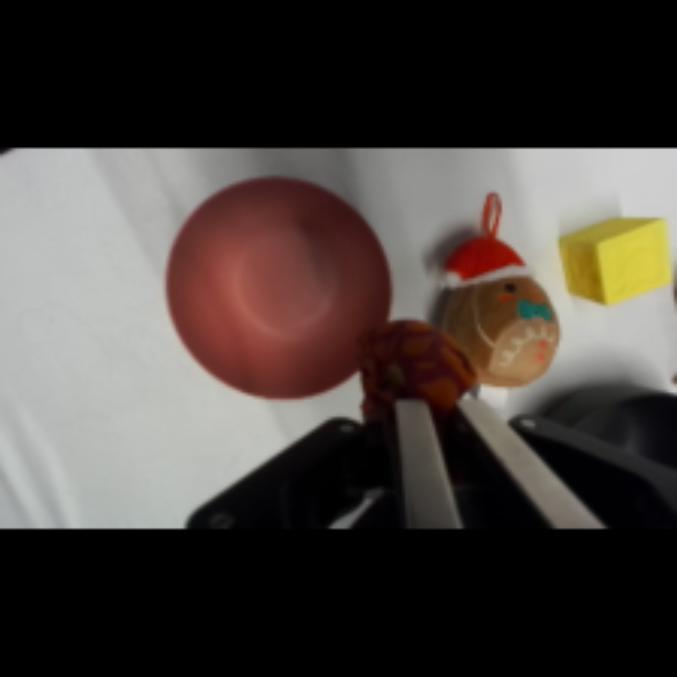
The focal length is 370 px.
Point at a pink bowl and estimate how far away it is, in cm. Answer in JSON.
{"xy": [273, 285], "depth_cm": 33.9}
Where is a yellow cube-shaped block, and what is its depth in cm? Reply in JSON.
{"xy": [612, 261], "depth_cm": 29.8}
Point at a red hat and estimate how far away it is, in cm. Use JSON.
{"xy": [482, 258], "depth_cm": 29.6}
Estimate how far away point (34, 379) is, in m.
0.357
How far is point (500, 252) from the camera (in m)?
0.297
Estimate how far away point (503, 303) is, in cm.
28.6
